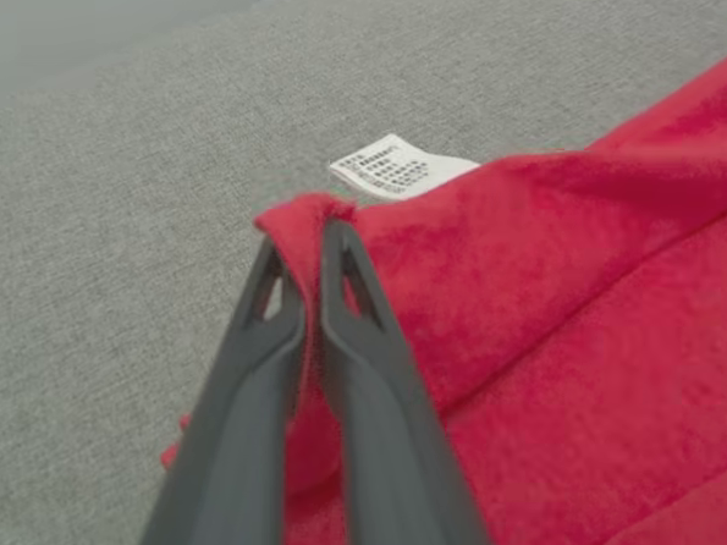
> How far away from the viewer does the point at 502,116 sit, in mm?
222 millimetres
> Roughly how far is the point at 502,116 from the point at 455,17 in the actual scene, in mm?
85 millimetres
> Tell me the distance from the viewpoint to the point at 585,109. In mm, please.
223 millimetres
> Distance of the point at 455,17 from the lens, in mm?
278 millimetres
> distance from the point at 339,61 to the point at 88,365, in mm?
167 millimetres
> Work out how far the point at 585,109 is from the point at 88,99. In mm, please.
221 millimetres
